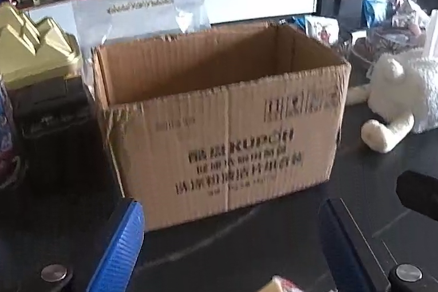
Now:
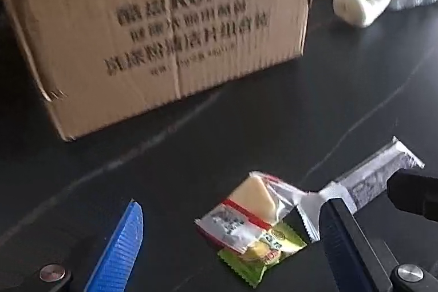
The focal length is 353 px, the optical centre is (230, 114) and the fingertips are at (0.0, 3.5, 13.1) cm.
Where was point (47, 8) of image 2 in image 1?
[137, 148]
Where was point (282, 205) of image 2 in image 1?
out of view
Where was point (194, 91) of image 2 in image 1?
[239, 206]
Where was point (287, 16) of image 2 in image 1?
[318, 155]
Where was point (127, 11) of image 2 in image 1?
[196, 153]
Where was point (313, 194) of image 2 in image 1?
out of view
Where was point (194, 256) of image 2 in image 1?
out of view
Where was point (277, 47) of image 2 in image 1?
[308, 176]
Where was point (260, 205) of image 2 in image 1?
out of view
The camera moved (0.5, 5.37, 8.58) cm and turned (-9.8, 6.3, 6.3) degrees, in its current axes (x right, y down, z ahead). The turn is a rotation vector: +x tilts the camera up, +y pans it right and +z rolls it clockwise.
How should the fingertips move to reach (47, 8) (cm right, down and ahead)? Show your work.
In image 1: (137, 148)
Lens distortion: too large to triangulate
Estimated depth ≈ 18.5 cm
Right of the camera ≈ -11.0 cm
Down from the camera ≈ -6.4 cm
From the fingertips = (right, down, depth) - fingertips = (-11.0, -6.4, 18.5) - (0.0, 3.5, 13.1) = (-11.0, -9.9, 5.4) cm
Would the fingertips close on that exact spot? no
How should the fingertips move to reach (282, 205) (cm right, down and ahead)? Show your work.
In image 1: out of view, so can't triangulate
Estimated depth ≈ 20.6 cm
Right of the camera ≈ 3.1 cm
Down from the camera ≈ 5.5 cm
From the fingertips = (right, down, depth) - fingertips = (3.1, 5.5, 20.6) - (0.0, 3.5, 13.1) = (3.1, 2.0, 7.5) cm
Would the fingertips close on that exact spot? no
